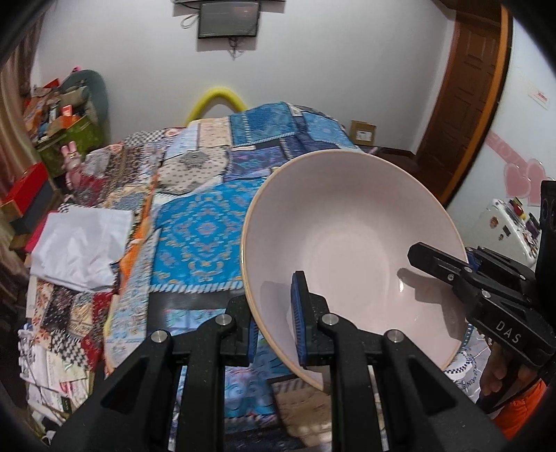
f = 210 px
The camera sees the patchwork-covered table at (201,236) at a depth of 0.366 m.
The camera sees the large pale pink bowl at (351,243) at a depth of 0.156 m.
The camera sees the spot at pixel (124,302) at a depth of 0.279 m.
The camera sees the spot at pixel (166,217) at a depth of 0.389 m.
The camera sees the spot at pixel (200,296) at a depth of 0.289 m.
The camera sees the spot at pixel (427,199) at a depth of 0.140 m.
